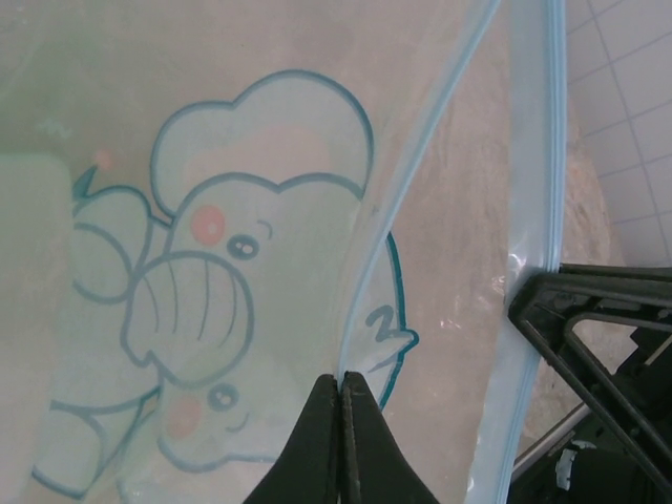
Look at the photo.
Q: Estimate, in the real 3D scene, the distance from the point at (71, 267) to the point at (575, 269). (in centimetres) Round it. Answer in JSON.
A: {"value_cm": 23}
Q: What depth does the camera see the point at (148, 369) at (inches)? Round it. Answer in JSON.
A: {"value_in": 9}
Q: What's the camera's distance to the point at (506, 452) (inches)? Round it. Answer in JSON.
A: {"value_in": 6}
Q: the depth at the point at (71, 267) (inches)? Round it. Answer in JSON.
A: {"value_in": 9}
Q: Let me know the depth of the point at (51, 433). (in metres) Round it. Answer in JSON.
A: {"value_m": 0.20}
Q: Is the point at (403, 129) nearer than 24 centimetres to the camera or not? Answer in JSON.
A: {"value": false}
